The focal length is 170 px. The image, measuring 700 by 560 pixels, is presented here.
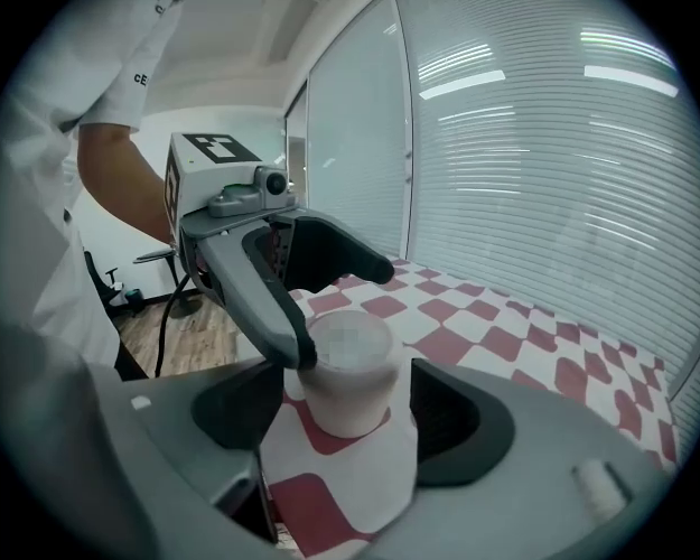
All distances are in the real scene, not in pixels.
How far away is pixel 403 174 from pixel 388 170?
3.82 inches

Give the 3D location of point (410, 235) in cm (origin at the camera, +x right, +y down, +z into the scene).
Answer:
(24.1, -17.6, 64.3)

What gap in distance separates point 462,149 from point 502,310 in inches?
19.82

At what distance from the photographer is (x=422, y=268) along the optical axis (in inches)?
21.83

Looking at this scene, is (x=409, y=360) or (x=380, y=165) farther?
(x=380, y=165)

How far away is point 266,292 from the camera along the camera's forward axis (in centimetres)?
9.0

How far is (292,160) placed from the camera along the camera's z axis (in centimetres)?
213.2

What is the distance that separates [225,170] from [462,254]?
61.9cm

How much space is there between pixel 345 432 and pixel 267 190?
0.704 ft

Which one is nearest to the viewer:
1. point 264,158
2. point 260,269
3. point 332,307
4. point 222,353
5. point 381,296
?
point 260,269

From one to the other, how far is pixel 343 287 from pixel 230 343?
4.667 ft

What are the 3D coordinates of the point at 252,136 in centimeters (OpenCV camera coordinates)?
(-134.1, -200.1, 172.3)

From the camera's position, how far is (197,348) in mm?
1115

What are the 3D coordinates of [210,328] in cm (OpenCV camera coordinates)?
(-140.1, 49.3, 137.6)

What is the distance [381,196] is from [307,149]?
1.16 m

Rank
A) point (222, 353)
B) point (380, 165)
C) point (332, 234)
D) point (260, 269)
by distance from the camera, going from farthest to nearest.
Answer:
point (222, 353) > point (380, 165) > point (332, 234) > point (260, 269)

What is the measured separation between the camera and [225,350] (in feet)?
3.83

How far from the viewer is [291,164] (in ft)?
7.04

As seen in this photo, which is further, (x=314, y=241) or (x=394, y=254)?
(x=394, y=254)

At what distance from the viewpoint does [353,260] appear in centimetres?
14.3

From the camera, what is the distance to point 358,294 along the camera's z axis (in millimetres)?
387

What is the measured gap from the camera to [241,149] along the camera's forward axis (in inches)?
4.70

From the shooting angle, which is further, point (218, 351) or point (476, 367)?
point (218, 351)
